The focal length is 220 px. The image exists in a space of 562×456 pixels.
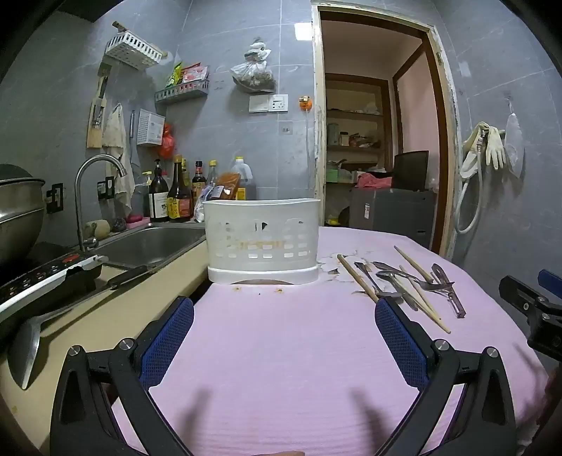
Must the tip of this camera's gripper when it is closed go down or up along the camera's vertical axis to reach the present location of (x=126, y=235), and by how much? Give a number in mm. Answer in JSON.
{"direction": "up", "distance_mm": 39}

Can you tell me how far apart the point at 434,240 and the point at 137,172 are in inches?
60.49

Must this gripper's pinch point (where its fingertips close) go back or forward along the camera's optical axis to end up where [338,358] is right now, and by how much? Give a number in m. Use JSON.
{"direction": "forward", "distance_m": 0.047}

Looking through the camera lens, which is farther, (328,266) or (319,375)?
(328,266)

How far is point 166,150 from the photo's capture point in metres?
0.840

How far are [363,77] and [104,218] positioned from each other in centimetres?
248.2

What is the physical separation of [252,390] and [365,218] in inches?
53.90

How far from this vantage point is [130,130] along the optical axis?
0.649 m

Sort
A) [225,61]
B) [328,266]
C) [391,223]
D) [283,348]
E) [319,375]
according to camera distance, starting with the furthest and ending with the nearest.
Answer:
[391,223]
[225,61]
[328,266]
[283,348]
[319,375]

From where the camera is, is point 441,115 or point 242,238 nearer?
point 242,238

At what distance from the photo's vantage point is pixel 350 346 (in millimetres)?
192

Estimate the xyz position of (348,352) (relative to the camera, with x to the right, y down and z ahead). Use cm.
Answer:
(6.6, 11.4, 18.3)

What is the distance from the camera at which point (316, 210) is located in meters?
0.328

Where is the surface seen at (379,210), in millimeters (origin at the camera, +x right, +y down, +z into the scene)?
(598, -160, 1229)

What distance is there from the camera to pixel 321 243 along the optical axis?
537 millimetres

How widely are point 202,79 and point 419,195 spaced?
1.427 metres

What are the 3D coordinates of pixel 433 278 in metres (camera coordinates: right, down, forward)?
(0.278, 0.077, 0.319)

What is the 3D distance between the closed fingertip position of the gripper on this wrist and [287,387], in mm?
90

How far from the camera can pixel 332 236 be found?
0.598 meters

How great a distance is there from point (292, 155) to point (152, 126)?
2.073 ft

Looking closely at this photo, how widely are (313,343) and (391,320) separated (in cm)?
13.3

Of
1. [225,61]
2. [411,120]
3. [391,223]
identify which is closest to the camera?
[225,61]

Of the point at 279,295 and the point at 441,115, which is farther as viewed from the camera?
the point at 441,115

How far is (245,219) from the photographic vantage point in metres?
0.309

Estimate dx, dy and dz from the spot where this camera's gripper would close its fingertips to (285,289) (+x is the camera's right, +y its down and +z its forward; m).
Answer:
(0.006, 0.044, 0.188)

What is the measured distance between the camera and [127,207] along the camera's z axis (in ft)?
2.171

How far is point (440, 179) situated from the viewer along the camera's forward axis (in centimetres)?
90.8
